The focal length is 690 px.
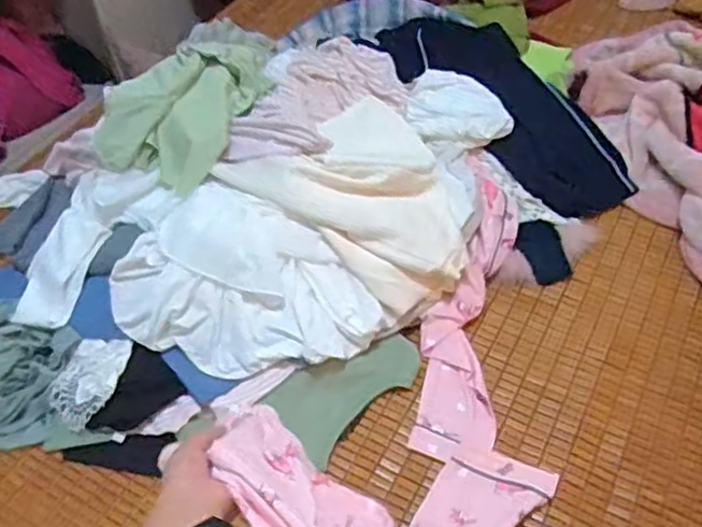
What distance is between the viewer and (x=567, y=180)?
1.34 meters

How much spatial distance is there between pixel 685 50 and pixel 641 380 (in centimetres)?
77.4

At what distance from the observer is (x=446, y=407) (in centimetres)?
100.1

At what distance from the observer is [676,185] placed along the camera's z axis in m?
1.26

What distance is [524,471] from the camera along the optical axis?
3.055 ft

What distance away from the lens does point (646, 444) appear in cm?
96.6

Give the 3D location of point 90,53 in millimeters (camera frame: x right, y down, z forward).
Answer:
(-924, -746, 2435)

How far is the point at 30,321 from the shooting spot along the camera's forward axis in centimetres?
106.0

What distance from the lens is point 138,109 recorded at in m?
1.14

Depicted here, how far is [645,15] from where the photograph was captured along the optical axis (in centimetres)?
178.7

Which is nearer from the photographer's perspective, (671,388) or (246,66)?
(671,388)

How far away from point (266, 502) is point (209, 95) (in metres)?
0.81

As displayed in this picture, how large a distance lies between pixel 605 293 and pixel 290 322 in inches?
20.98

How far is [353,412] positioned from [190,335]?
270 millimetres

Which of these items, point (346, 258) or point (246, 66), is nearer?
point (346, 258)

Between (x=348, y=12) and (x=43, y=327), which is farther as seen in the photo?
(x=348, y=12)

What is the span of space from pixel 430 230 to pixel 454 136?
24.7cm

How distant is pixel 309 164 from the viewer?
3.519 feet

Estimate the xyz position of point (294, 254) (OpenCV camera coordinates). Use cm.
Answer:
(-8.6, -1.4, 103.6)

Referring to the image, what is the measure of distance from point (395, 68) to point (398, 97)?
93 millimetres

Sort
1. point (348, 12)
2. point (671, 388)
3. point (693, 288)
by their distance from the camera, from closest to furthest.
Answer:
point (671, 388)
point (693, 288)
point (348, 12)

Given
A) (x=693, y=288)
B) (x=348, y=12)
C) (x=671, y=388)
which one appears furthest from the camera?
(x=348, y=12)

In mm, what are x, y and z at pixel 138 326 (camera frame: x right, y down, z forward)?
(-320, 95, 1032)
